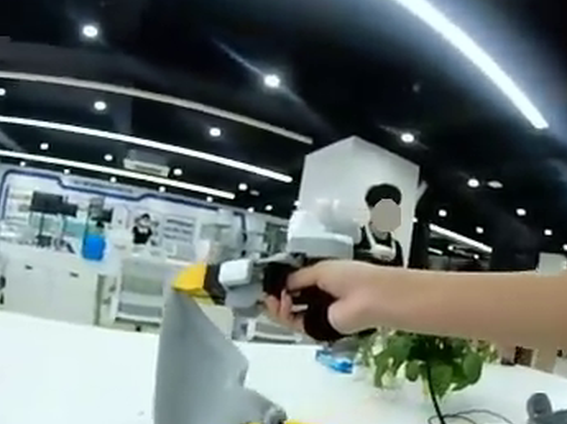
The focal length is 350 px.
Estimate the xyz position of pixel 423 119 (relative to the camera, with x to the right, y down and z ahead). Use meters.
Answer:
(1.489, -1.046, 3.476)

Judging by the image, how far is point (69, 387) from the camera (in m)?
0.547

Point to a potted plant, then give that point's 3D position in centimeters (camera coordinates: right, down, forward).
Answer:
[428,355], at (37.7, 36.1, 78.9)

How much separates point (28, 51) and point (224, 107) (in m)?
2.506

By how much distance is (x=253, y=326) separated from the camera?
289.8cm

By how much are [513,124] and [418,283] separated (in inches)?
144.77

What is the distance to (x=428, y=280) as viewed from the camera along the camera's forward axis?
258 millimetres

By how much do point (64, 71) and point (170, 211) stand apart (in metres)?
2.700

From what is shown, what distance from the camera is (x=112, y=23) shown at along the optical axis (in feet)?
8.515

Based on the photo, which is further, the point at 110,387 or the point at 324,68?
the point at 324,68

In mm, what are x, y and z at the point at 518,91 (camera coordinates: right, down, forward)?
(1786, -1015, 2133)

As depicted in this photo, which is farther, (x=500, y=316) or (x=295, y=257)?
(x=295, y=257)

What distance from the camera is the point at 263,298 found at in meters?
0.310

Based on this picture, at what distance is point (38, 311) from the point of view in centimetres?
215.6

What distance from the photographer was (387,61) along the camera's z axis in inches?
110.07

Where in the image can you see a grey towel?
(198, 368)

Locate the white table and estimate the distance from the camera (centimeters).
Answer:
(20,393), 44.3 centimeters

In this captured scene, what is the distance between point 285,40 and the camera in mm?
2795

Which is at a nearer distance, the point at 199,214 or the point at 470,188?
the point at 470,188

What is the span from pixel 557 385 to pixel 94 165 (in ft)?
20.897
